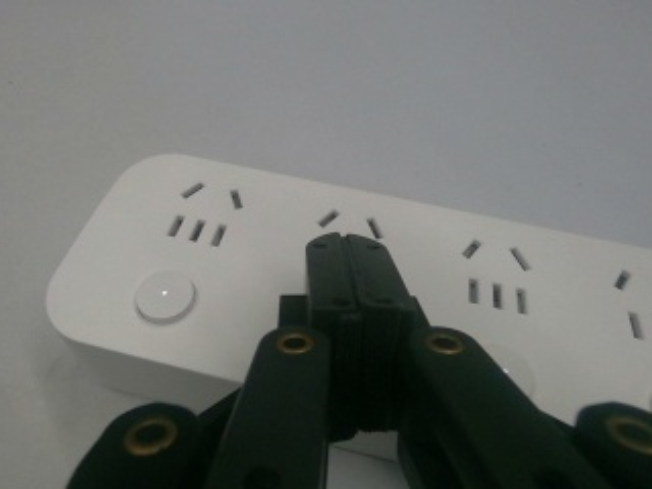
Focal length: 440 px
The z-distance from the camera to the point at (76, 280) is 110 mm.
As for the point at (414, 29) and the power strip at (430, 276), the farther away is the point at (414, 29).
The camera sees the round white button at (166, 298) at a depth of 109 mm.
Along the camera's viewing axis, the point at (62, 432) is 117 mm out.
